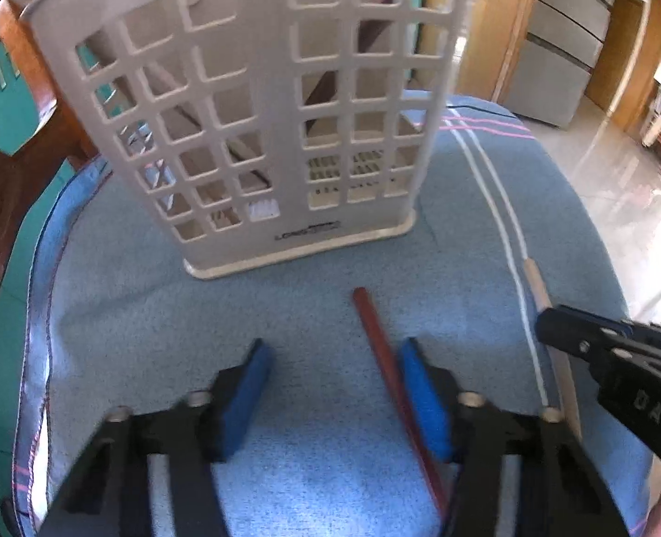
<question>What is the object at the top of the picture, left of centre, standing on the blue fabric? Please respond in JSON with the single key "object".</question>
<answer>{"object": "plastic basket"}</answer>
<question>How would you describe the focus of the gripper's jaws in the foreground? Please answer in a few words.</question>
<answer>Slightly blurred and out of focus.</answer>
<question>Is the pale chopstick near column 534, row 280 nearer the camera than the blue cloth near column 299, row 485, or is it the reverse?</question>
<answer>the blue cloth</answer>
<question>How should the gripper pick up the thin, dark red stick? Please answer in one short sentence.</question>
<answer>It should close its jaws gently across the middle of the stick so that the stick stays balanced.</answer>
